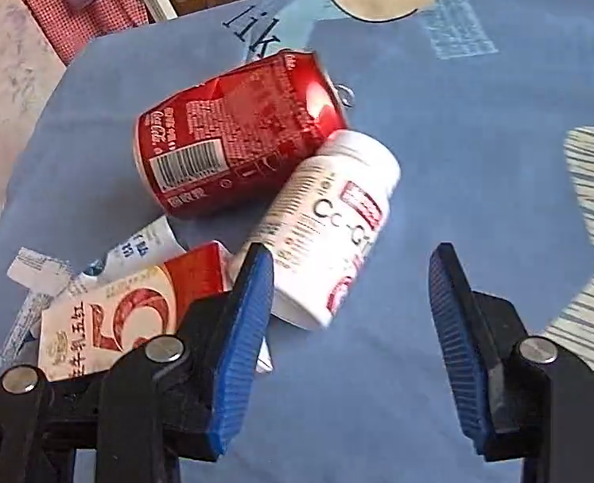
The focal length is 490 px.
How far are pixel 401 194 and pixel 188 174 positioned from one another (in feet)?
0.36

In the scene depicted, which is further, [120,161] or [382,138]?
[120,161]

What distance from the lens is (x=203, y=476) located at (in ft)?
0.65

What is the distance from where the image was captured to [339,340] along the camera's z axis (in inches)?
8.36

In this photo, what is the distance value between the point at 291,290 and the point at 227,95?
124mm

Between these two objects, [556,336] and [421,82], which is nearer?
[556,336]

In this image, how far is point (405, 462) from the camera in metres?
0.17

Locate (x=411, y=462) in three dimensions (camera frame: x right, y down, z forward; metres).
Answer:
(0.040, 0.087, 0.171)

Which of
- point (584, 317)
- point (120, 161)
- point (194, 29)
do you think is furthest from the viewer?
point (194, 29)

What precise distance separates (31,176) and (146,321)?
0.923 feet

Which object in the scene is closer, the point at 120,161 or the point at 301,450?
the point at 301,450

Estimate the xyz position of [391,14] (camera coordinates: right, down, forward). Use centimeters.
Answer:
(6.6, -15.9, 31.5)

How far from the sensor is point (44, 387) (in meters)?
0.08

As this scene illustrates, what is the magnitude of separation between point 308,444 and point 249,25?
31.1 cm

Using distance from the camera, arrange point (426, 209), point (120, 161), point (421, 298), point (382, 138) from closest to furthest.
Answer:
point (421, 298), point (426, 209), point (382, 138), point (120, 161)

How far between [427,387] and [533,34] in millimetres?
229

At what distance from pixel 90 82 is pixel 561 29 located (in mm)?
424

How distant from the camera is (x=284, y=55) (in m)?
0.24

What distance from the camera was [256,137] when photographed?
241 millimetres

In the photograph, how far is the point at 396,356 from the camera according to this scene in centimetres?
19.8

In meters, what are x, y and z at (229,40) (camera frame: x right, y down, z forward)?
(-0.058, -0.160, 0.370)

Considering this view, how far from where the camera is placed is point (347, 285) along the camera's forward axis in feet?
0.68

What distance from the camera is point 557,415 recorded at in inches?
2.53
